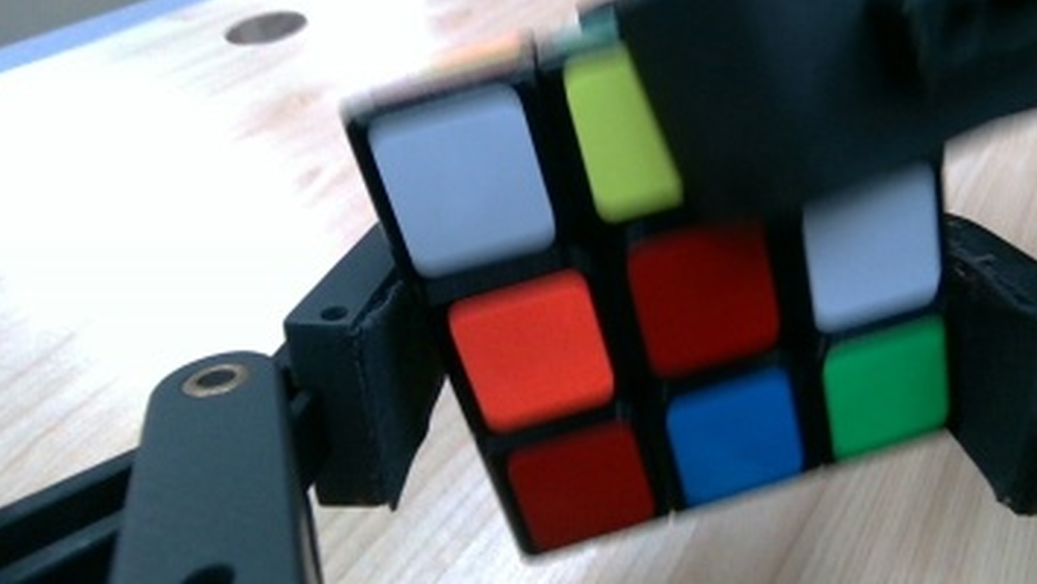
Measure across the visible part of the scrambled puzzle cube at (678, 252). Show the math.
Real span ≈ 5.7 cm
Opposite edges: (605, 33), (757, 487)
Span in the image = √((757 - 605)² + (487 - 33)²) = 479 px
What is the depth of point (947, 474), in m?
0.162
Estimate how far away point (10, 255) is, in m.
0.243
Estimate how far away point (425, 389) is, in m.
0.086
